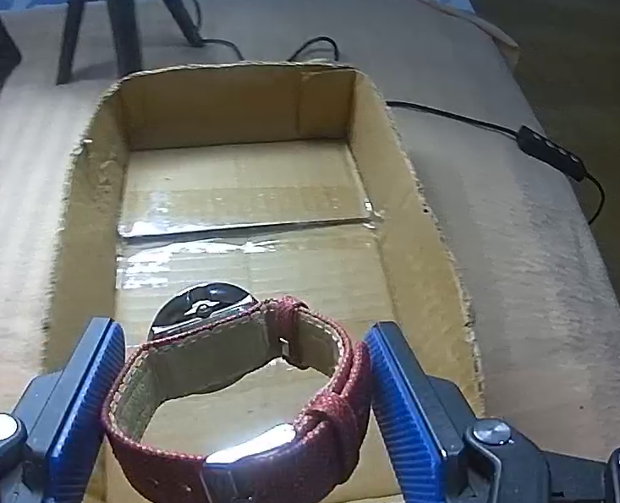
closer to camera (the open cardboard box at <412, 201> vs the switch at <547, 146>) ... The open cardboard box
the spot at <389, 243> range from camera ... 297 mm
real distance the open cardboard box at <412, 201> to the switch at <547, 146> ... 191 mm
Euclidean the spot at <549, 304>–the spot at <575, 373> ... 48 mm
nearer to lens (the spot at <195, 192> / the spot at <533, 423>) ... The spot at <533, 423>
